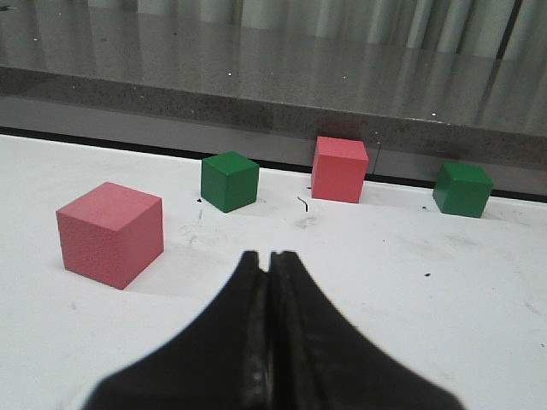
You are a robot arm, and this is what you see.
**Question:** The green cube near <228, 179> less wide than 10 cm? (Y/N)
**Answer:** Y.

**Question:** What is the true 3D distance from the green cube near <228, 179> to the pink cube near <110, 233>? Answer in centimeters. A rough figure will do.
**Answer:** That's roughly 16 cm.

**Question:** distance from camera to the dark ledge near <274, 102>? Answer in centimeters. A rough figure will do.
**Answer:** Close to 55 cm.

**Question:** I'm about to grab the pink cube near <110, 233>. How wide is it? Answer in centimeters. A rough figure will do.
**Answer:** Best guess: 10 cm.

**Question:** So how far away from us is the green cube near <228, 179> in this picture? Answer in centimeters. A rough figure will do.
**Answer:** I'd estimate 45 cm.

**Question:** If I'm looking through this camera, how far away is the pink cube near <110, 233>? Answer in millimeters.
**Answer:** Approximately 326 mm.

